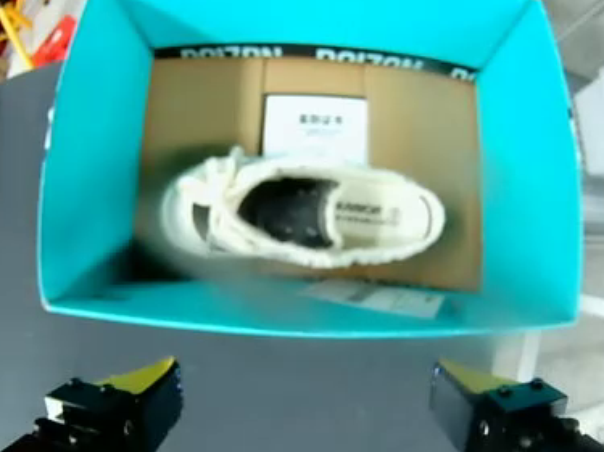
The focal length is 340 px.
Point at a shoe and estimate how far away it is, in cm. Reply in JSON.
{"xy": [311, 213], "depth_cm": 28.0}
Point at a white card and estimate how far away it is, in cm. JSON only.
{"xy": [303, 124], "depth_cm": 34.6}
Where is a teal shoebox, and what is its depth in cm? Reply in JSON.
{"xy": [160, 7], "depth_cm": 24.7}
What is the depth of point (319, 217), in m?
0.274
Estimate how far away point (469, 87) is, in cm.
34.0
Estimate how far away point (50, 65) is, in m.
0.345
